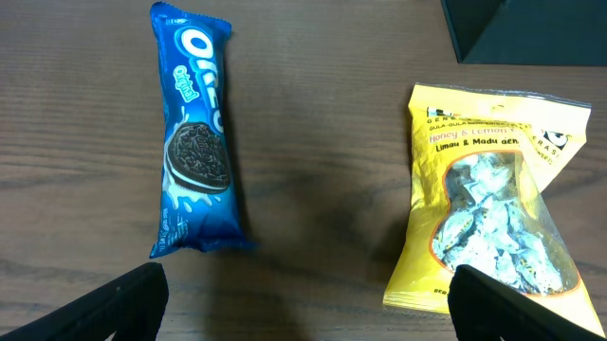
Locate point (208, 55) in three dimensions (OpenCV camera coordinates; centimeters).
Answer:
(-6.6, -7.8, 20.7)

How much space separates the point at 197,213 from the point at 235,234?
1.07 inches

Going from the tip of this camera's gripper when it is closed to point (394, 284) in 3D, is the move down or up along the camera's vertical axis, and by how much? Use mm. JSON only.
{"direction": "down", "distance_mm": 29}

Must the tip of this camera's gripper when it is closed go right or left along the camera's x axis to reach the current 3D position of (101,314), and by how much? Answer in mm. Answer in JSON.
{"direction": "left", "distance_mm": 44}

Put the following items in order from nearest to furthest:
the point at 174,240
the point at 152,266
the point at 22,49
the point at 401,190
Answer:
1. the point at 152,266
2. the point at 174,240
3. the point at 401,190
4. the point at 22,49

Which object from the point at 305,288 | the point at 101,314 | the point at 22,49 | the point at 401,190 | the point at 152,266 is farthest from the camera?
the point at 22,49

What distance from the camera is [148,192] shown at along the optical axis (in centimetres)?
20.7

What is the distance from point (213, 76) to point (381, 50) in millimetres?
147

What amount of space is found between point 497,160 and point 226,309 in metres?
0.181

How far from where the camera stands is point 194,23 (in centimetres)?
21.9

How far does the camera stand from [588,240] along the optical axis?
0.208 m

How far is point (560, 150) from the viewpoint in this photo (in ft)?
0.637

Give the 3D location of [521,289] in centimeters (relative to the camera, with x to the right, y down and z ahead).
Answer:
(11.2, 6.2, 15.9)

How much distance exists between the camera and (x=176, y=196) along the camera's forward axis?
16.3 cm

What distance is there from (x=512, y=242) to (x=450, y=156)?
57 mm

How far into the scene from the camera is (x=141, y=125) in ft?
0.744

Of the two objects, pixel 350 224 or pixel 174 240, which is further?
pixel 350 224

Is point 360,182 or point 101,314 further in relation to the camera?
point 360,182

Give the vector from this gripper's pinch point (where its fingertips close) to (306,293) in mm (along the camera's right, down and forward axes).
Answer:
(2, 41, 92)

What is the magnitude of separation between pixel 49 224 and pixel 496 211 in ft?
0.897

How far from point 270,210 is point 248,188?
0.075 feet

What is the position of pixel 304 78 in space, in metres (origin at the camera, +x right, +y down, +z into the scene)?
(-0.001, -0.075, 0.250)

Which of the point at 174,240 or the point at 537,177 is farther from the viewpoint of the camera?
the point at 537,177

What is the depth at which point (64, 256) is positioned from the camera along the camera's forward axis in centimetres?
18.9

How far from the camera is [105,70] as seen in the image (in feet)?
0.803

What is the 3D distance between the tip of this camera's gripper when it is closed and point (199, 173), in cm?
9.9

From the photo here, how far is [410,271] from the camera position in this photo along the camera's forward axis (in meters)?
0.169
